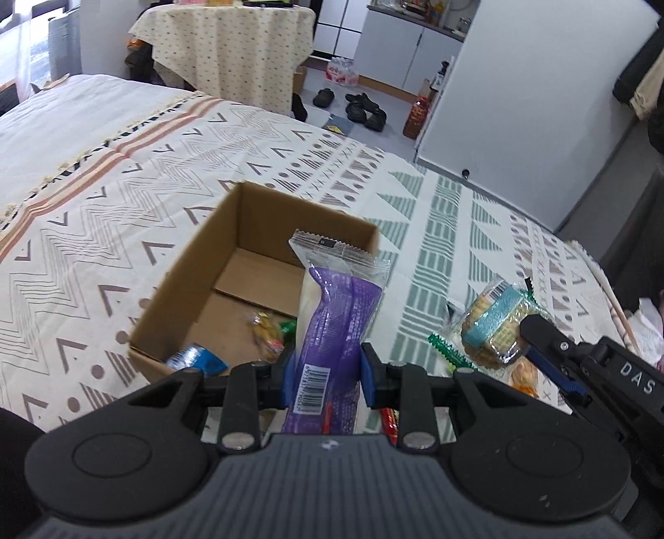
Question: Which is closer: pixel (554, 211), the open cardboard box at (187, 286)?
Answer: open cardboard box at (187, 286)

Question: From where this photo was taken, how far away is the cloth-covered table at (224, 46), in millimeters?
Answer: 626

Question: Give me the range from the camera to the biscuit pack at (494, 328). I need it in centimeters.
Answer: 17.3

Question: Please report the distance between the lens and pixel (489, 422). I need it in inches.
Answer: 2.4

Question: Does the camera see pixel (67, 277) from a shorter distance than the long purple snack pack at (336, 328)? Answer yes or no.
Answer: no

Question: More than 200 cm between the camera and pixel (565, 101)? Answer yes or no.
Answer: no

